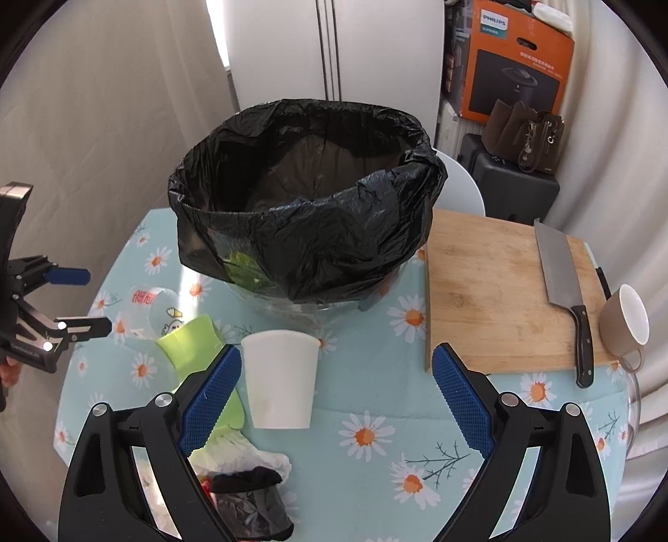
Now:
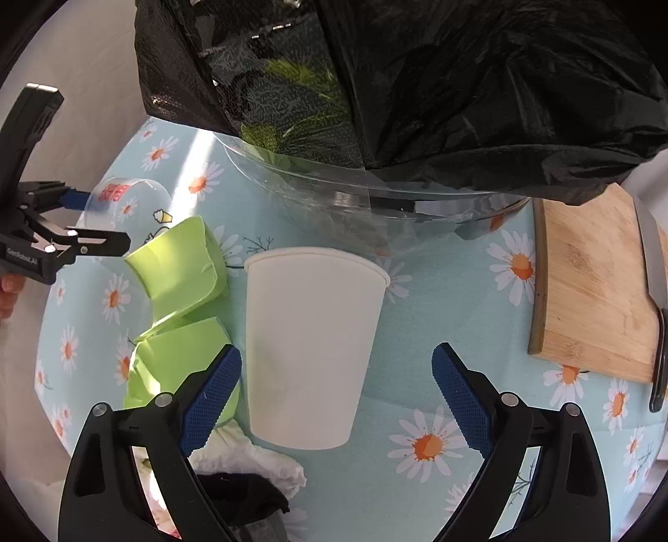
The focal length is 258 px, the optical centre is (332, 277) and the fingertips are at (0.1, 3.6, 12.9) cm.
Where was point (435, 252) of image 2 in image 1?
[348, 321]
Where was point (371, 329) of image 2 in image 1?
[311, 371]
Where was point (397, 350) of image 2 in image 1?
[333, 381]
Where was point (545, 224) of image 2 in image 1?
[429, 284]
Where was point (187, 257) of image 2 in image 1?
[199, 340]
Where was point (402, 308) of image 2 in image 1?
[333, 357]
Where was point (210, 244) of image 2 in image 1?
[216, 332]
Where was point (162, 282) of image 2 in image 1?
[183, 357]
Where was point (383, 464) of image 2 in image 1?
[338, 451]
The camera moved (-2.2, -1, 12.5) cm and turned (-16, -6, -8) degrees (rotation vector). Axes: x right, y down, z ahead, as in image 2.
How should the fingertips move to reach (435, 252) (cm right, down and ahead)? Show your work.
Same point in image 1: (348, 321)
Lens distortion: too large to triangulate
Depth ≈ 17.3 cm
Right of the camera ≈ 7.3 cm
Down from the camera ≈ -1.8 cm
From the fingertips = (right, down, depth) − fingertips = (7.3, -1.8, 17.3) − (0.1, 3.6, 12.9) = (7.2, -5.4, 4.4) cm
If I closed now, would that point be between the fingertips? no
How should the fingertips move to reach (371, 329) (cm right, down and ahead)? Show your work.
Same point in image 1: (311, 371)
Lens distortion: too large to triangulate
Depth ≈ 12.3 cm
Right of the camera = (x − centre x) × depth / focal length = (371 − 332) × 12.3 / 258 = 1.9 cm
Down from the camera = (y − centre y) × depth / focal length = (329 − 277) × 12.3 / 258 = 2.5 cm
From the fingertips = (right, down, depth) − fingertips = (1.9, 2.5, 12.3) − (0.1, 3.6, 12.9) = (1.8, -1.1, -0.6) cm
If I closed now, would that point be between the fingertips? maybe
